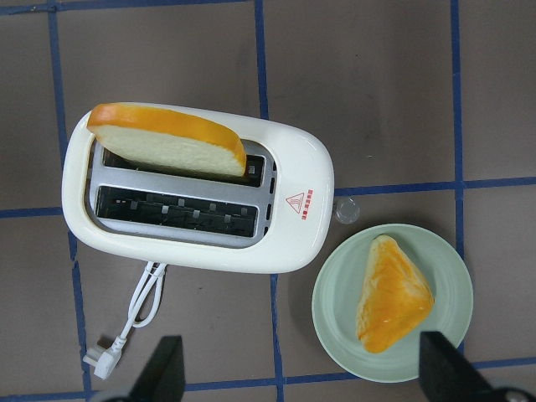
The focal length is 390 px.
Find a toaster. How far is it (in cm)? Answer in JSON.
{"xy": [261, 222], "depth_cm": 31.9}
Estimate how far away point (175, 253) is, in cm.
31.3
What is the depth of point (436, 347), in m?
0.13
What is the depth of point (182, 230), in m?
0.32
